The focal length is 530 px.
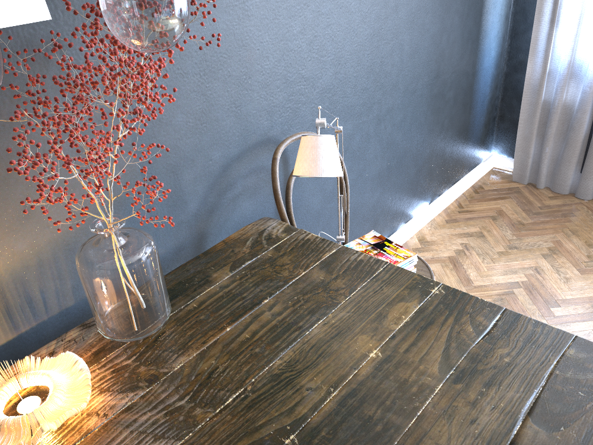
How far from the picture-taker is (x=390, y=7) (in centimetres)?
217

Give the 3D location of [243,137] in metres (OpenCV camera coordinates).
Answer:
(-0.17, -0.28, 1.74)

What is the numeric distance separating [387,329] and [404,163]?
1573mm

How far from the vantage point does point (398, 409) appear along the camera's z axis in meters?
1.03

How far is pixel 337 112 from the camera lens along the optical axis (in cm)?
210

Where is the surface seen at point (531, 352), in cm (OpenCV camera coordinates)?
(51, 28, 113)

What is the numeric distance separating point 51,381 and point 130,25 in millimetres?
783

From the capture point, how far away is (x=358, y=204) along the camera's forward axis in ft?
7.98

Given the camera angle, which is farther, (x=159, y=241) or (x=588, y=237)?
(x=588, y=237)

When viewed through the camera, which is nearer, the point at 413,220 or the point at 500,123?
the point at 413,220

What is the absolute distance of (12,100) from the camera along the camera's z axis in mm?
1167

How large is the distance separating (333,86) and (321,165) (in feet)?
3.18

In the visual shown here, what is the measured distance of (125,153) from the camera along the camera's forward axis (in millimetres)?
1423

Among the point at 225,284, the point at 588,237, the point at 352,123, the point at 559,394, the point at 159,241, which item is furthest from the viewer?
the point at 588,237

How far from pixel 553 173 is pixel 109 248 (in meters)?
2.88

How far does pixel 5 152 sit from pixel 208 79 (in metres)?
0.61

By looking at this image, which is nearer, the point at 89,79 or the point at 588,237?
the point at 89,79

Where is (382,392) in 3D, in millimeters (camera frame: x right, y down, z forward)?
(175, 347, 1065)

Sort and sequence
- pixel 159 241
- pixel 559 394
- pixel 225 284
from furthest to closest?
pixel 159 241
pixel 225 284
pixel 559 394

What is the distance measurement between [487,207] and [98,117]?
2432mm

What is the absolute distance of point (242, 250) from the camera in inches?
61.2

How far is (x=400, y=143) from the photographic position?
257cm

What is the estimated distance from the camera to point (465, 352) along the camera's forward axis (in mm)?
1147
